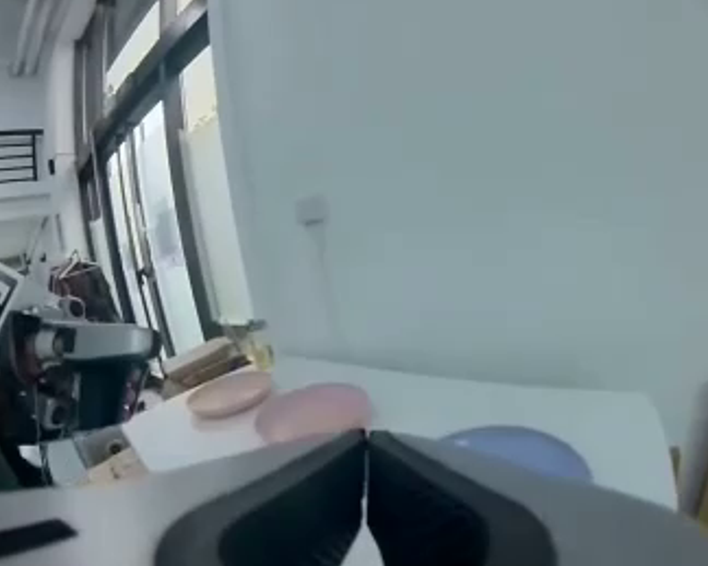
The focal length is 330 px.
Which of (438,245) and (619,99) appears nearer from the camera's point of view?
(619,99)

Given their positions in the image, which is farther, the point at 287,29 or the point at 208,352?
the point at 208,352

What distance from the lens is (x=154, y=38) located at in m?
2.051

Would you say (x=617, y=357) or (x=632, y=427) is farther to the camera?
(x=617, y=357)

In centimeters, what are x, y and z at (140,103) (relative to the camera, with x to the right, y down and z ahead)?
(-172.4, -140.8, 218.5)

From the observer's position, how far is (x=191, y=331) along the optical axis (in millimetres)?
2303

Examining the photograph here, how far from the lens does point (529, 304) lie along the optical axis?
28.63 inches

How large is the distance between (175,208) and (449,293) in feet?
6.162

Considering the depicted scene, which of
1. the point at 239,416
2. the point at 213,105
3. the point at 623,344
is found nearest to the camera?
the point at 623,344

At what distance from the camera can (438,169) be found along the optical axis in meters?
0.782

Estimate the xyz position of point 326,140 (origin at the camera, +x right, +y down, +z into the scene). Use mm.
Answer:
(-85, -429, 944)

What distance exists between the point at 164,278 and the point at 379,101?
2.241 m

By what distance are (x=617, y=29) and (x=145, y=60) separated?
9.211ft

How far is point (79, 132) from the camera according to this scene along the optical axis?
10.875 ft

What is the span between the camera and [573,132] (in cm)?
59.1

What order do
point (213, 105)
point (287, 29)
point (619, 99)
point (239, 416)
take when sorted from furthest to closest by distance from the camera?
point (213, 105), point (287, 29), point (239, 416), point (619, 99)

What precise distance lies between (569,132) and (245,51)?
3.721ft

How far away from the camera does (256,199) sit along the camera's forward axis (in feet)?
3.804

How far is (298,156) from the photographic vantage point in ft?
3.333

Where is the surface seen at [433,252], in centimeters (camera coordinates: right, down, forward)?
(20.7, -7.9, 83.7)

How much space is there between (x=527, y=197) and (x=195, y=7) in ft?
7.168

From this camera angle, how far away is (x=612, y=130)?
1.782 feet

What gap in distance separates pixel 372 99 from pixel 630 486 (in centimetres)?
98.6
